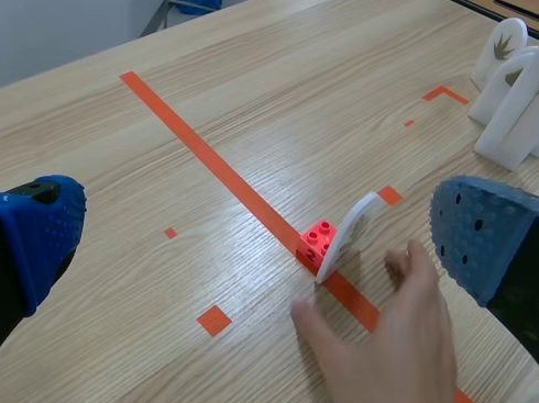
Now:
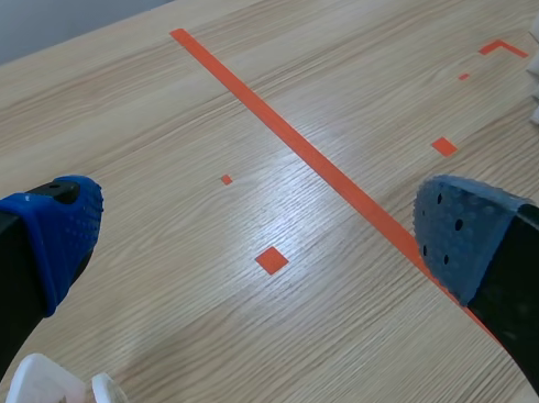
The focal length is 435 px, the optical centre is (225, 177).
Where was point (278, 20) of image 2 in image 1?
[230, 64]
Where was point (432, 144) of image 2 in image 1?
[379, 192]
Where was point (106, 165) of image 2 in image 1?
hidden
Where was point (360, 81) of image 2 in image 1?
[309, 128]
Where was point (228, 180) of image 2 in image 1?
[172, 233]
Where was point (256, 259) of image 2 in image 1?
[198, 320]
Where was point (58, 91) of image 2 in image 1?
[0, 138]
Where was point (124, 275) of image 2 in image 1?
[58, 340]
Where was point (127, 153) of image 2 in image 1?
hidden
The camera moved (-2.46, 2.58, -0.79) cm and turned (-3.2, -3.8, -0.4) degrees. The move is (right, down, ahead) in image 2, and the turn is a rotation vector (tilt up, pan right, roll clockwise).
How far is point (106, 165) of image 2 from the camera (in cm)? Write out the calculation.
In image 1: hidden, so can't triangulate
Depth by eye ≈ 42.0 cm
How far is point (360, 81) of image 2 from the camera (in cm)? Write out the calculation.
In image 1: (309, 128)
Lens distortion: small
Corrected for the turn = (309, 128) rotated by (3.2, 3.8, 0.4) degrees = (341, 103)
Shift in y = 103 − 81 = 22 px
Pixels from centre = 103 − 177 = -74 px
Depth = (focal length × move down − pixels from centre × move ahead) / shift = (435 × 2.58 − (-74) × (-0.79)) / 22 = (1122.3 − 58.46) / 22 = 1063.84 / 22 = 48.4 cm
